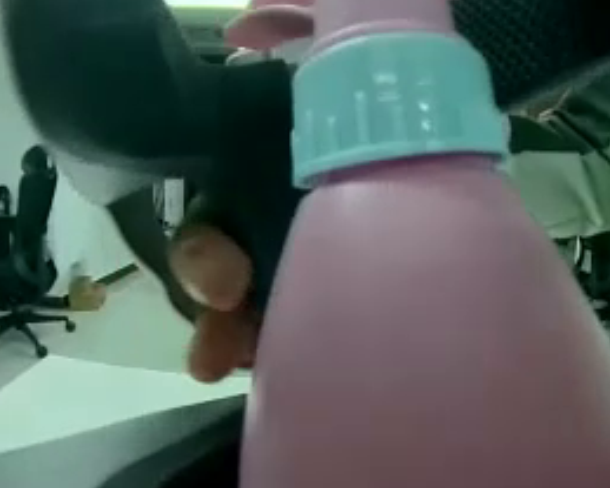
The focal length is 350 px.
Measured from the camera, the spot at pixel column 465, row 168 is 0.06 metres away.
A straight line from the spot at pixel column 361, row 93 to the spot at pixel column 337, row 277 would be 0.03 metres long.
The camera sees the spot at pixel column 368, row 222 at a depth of 0.06 metres.
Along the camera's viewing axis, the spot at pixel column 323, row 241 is 0.06 metres out.
